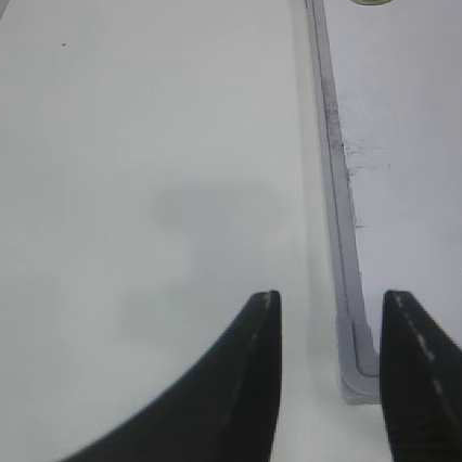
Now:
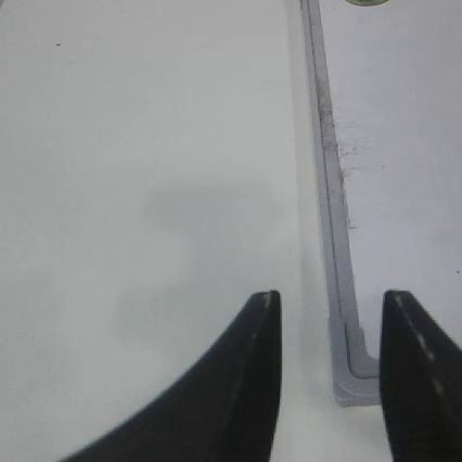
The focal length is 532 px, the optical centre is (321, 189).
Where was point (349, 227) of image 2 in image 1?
[356, 226]
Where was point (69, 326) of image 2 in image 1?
[78, 325]
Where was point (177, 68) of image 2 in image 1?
[182, 68]
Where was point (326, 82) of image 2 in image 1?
[332, 82]
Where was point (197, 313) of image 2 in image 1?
[205, 312]
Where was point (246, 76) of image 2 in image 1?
[252, 76]
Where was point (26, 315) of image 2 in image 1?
[34, 313]
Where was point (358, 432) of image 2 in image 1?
[366, 430]
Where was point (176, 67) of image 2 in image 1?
[181, 67]
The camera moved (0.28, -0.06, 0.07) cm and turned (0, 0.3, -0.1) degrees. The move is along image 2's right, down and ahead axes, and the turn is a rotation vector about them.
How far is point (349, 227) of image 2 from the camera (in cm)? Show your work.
Match in image 1: (356, 226)
Lens distortion: small
Corrected for the turn = (356, 226) rotated by (0, -0.3, 0.1) degrees = (353, 226)
Disparity in x = 353 − 349 = 4 px, too small to triangulate
Depth ≈ 36.5 cm
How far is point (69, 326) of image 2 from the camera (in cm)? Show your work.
Match in image 1: (78, 325)
Lens distortion: small
Corrected for the turn = (78, 325) rotated by (0, -0.3, 0.1) degrees = (74, 325)
Disparity in x = 74 − 69 = 5 px, too small to triangulate
Depth ≈ 33.9 cm
